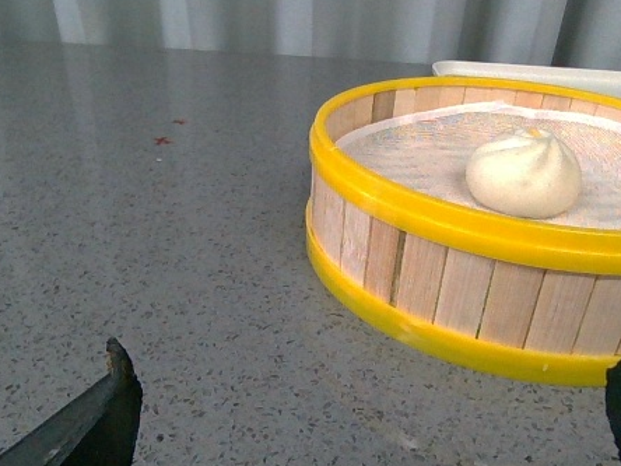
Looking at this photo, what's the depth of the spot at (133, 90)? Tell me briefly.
Looks like 22.9 inches.
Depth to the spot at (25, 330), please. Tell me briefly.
9.2 inches or so.
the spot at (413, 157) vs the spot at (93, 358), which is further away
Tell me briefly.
My answer is the spot at (413, 157).
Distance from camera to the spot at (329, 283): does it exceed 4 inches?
yes
